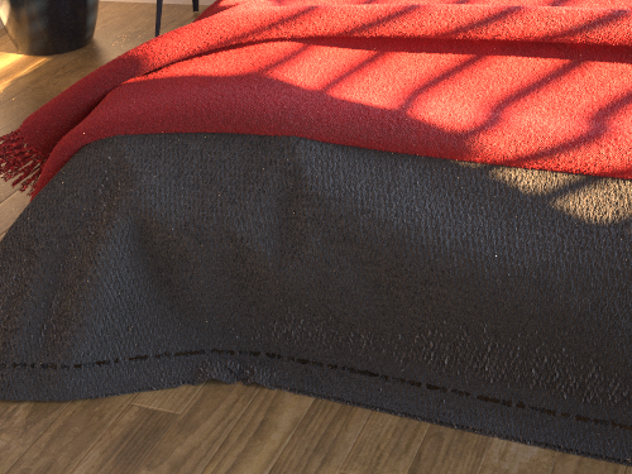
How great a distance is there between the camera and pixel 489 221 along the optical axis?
1932mm

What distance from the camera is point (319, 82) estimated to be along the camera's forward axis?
2142 millimetres

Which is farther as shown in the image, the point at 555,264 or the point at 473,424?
the point at 473,424

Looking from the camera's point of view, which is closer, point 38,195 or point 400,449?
point 400,449

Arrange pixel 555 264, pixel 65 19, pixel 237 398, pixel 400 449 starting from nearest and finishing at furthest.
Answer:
pixel 555 264, pixel 400 449, pixel 237 398, pixel 65 19

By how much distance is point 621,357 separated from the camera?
190 cm

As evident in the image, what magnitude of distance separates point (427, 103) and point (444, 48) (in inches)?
7.2

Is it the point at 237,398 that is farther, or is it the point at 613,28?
the point at 237,398

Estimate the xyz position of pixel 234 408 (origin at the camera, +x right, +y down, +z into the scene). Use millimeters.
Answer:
(-155, 326, 2121)

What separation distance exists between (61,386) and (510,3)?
1.18 metres

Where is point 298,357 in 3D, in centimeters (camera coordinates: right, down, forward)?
(-3, 23, 218)

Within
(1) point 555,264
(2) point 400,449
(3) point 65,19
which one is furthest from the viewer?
(3) point 65,19

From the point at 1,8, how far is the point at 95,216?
2.12m

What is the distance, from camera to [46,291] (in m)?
2.19

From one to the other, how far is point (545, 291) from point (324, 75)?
0.61 metres

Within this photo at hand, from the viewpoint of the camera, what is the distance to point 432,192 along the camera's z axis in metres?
1.98

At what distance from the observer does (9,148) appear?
2.60 metres

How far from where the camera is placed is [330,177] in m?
2.02

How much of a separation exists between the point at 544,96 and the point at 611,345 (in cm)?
46

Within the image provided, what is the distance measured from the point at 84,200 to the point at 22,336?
30cm

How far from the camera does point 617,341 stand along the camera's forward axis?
6.19ft

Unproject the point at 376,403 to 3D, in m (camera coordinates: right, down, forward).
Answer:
(0.11, 0.31, 2.10)

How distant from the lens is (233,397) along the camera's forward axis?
2156mm
